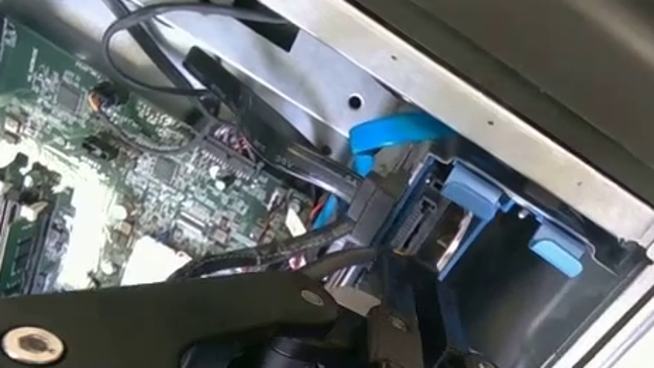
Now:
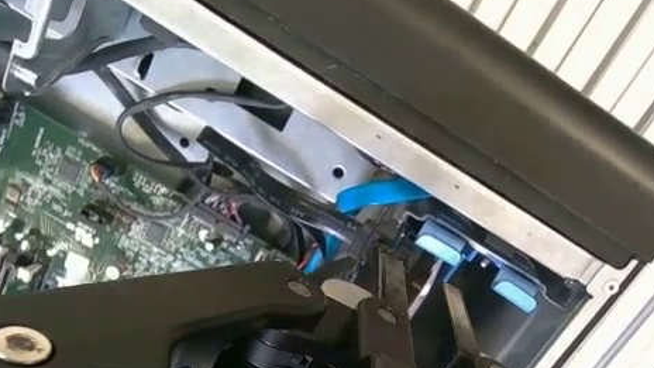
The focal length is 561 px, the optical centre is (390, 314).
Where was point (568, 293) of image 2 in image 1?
[621, 254]
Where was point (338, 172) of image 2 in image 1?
[355, 102]
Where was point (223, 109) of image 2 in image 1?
[220, 24]
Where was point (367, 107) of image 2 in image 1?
[380, 20]
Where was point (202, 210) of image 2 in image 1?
[211, 144]
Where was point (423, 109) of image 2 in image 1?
[451, 21]
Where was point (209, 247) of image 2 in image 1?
[220, 186]
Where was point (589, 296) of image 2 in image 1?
[649, 262]
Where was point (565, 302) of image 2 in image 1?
[617, 264]
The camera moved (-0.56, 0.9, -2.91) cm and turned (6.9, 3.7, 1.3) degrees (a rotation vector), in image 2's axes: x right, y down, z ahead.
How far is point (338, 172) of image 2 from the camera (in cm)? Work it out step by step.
Same point in image 1: (355, 102)
Lens distortion: small
Corrected for the turn = (355, 102) rotated by (-6.9, -3.7, -1.3) degrees = (316, 176)
Parallax in x = 316 − 338 = -22 px
Pixels from centre = 316 − 390 = -74 px
Depth = (focal length × move right − pixels from centre × move ahead) / parallax = (561 × (-0.56) − (-74) × (-2.91)) / (-22) = (-314.16 − 215.34) / (-22) = -529.5 / (-22) = 24.1 cm
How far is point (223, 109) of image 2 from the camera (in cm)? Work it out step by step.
Same point in image 1: (220, 24)
Lens distortion: small
Corrected for the turn = (220, 24) rotated by (-6.9, -3.7, -1.3) degrees = (184, 104)
Parallax in x = 184 − 223 = -39 px
Pixels from centre = 184 − 390 = -206 px
Depth = (focal length × move right − pixels from centre × move ahead) / parallax = (561 × (-0.56) − (-206) × (-2.91)) / (-39) = (-314.16 − 599.46) / (-39) = -913.62 / (-39) = 23.4 cm
